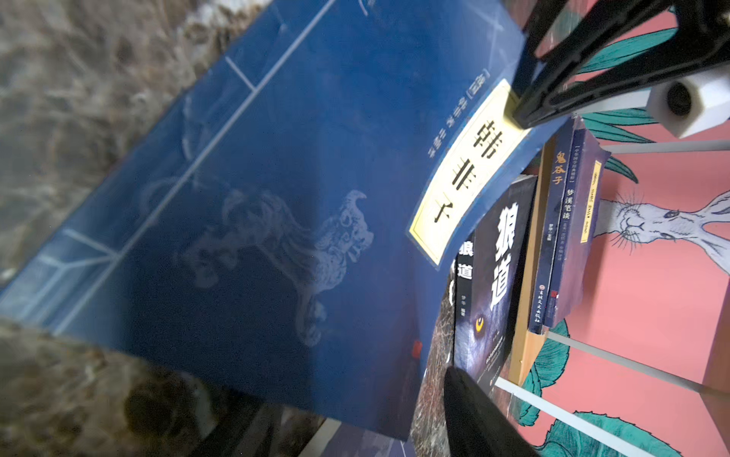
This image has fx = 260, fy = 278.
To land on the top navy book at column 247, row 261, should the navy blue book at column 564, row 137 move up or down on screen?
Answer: down
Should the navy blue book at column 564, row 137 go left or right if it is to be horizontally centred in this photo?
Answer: left
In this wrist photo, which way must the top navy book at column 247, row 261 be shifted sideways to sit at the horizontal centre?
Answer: right
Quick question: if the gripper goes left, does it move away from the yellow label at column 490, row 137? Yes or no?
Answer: Yes
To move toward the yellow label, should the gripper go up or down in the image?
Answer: up
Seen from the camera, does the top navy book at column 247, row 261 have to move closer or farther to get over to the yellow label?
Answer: farther
